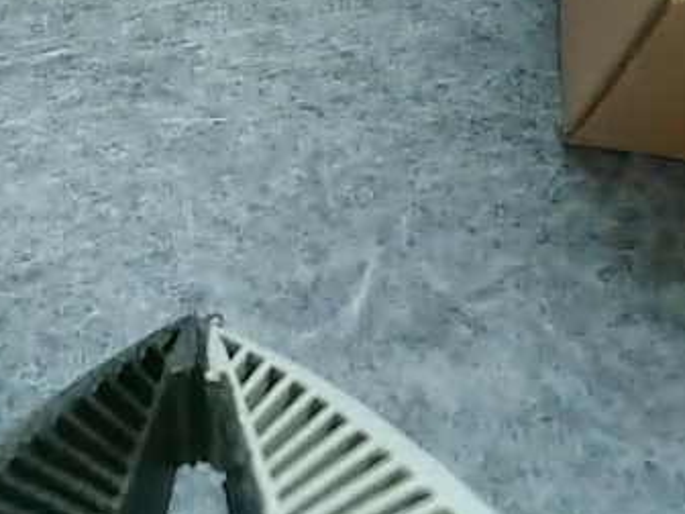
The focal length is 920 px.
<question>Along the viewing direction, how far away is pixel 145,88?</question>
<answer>Pixel 145,88 sits about 0.201 m away.</answer>
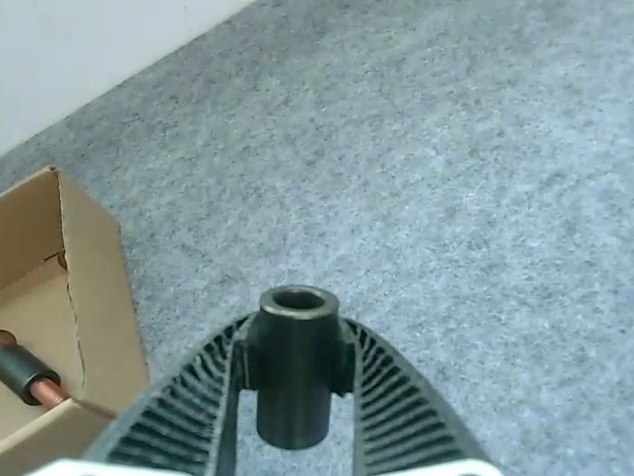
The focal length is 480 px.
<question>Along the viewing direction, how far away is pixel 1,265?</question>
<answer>Pixel 1,265 sits about 0.293 m away.</answer>
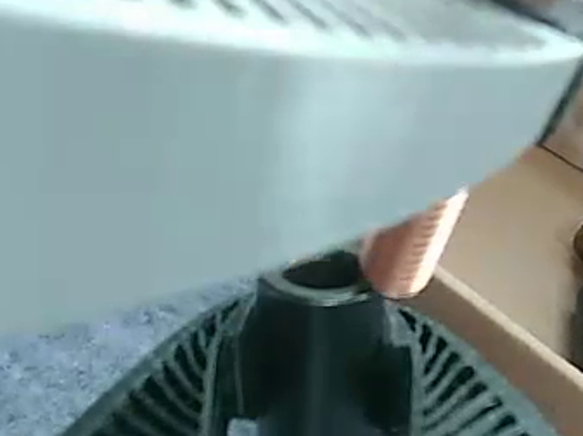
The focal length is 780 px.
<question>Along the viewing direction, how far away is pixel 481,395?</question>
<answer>Pixel 481,395 sits about 0.100 m away.</answer>
